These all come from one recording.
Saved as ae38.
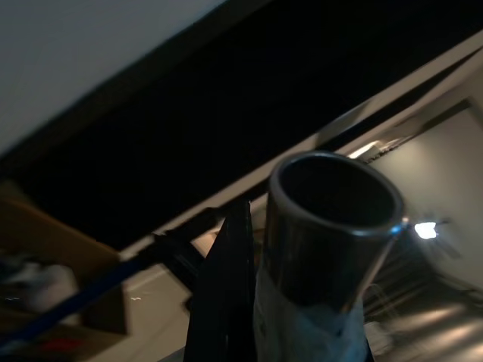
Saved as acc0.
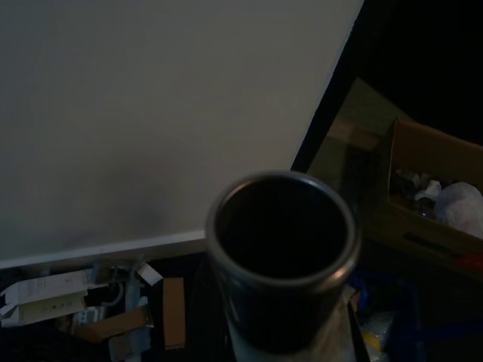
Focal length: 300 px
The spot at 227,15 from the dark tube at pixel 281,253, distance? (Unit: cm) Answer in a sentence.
The 3D distance between the spot at 227,15 and the dark tube at pixel 281,253 comes to 23.5 cm.
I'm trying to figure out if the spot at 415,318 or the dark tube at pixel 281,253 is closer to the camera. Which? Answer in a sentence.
Between the spot at 415,318 and the dark tube at pixel 281,253, the one that comes first in depth is the dark tube at pixel 281,253.
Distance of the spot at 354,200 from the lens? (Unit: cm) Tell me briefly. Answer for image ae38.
The spot at 354,200 is at a depth of 7.6 cm.
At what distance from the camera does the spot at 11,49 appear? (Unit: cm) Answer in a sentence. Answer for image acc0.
The distance between the lens and the spot at 11,49 is 25.3 cm.
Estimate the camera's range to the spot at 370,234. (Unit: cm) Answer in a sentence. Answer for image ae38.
Looking through the camera, the spot at 370,234 is about 6.2 cm away.
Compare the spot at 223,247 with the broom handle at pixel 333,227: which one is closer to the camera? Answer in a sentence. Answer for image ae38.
Of the spot at 223,247 and the broom handle at pixel 333,227, nearest the camera position is the broom handle at pixel 333,227.
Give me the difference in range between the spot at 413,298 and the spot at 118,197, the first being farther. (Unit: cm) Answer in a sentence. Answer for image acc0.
The difference in camera distance, the spot at 413,298 minus the spot at 118,197, is 13.2 cm.
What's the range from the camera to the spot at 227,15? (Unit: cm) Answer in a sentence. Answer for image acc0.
As far as I can tell, the spot at 227,15 is 26.8 cm from the camera.
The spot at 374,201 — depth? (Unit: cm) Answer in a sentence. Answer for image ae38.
The distance from the camera to the spot at 374,201 comes out to 7.3 cm.
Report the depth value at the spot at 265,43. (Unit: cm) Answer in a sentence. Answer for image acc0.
The camera is separated from the spot at 265,43 by 29.9 cm.
